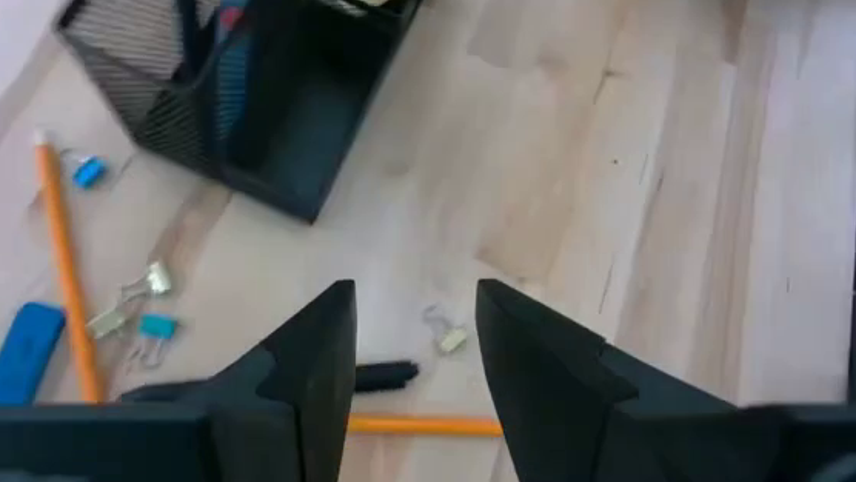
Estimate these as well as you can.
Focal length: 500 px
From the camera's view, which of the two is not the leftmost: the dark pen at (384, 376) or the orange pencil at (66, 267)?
The dark pen.

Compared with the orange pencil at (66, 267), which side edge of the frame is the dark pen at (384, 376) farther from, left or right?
Left.

